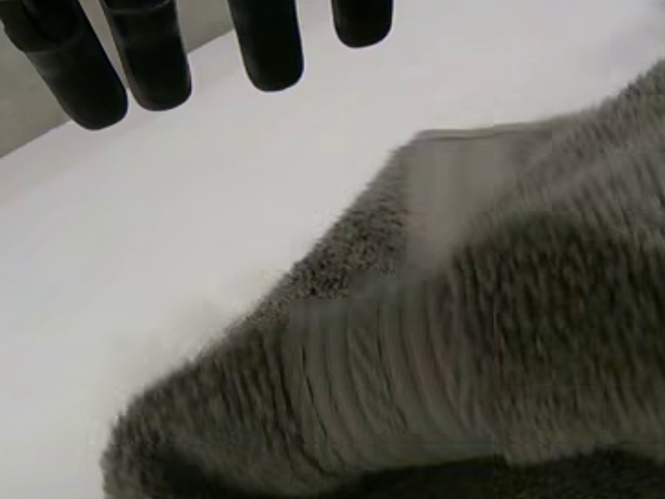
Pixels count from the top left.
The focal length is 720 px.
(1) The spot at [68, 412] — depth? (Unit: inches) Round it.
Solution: 11 inches
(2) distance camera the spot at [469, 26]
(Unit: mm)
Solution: 438 millimeters
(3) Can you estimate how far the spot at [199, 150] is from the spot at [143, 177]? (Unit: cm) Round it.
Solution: 4 centimeters
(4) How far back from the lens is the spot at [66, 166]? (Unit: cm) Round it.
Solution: 52 centimeters
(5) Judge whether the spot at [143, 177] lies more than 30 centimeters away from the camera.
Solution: yes
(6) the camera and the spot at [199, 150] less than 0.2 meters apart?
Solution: no
